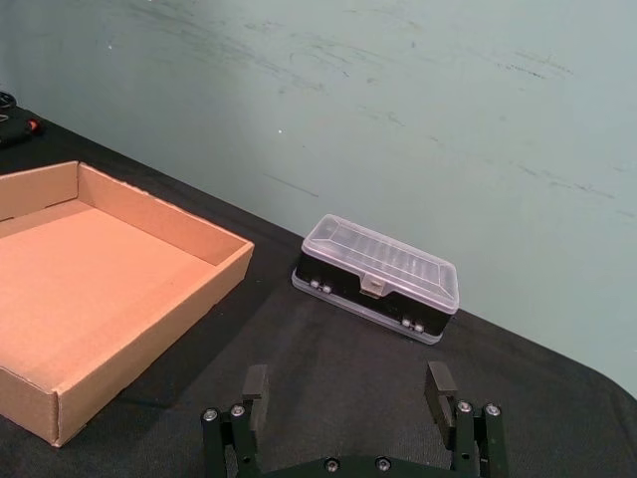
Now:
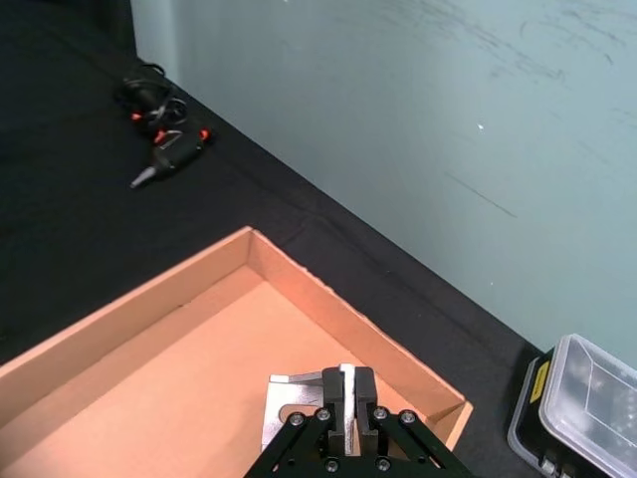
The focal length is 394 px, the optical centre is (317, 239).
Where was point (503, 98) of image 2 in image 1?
[290, 107]
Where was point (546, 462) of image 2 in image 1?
[313, 281]
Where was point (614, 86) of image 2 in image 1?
[353, 90]
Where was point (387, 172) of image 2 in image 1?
[219, 183]
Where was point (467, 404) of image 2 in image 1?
[248, 243]
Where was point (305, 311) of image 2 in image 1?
[129, 221]
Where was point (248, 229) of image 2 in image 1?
[74, 162]
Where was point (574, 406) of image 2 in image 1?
[324, 240]
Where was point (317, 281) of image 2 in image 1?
[135, 189]
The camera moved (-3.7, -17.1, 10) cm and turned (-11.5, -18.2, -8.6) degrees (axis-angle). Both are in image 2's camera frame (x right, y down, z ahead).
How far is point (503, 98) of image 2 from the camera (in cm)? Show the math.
Match in image 1: (290, 107)
Lens distortion: small
Corrected for the turn = (290, 107) rotated by (11.5, 18.2, 8.6) degrees = (451, 11)
Parallax in y = 11 - 98 = -87 px
Pixels from centre = 11 - 239 = -228 px
Depth = (focal length * move down - pixels from centre * move ahead) / parallax = (394 * (-17.1) - (-228) * 10) / (-87) = (-6737.4 - (-2280)) / (-87) = -4457.4 / (-87) = 51.2 cm
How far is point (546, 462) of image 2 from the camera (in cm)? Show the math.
Match in image 1: (313, 281)
Lens distortion: small
Corrected for the turn = (313, 281) rotated by (11.5, 18.2, 8.6) degrees = (441, 210)
Parallax in y = 210 - 462 = -252 px
Pixels from centre = 210 - 239 = -29 px
Depth = (focal length * move down - pixels from centre * move ahead) / parallax = (394 * (-17.1) - (-29) * 10) / (-252) = (-6737.4 - (-290)) / (-252) = -6447.4 / (-252) = 25.6 cm
